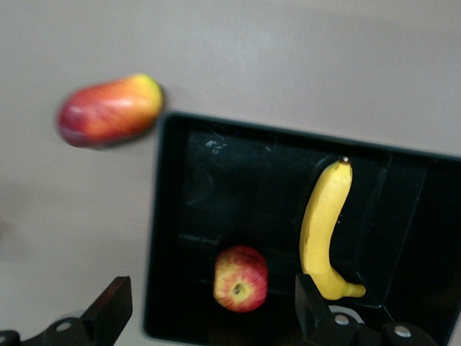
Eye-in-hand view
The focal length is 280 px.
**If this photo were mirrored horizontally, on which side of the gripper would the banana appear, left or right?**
left

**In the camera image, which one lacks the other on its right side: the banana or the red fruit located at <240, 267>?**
the banana

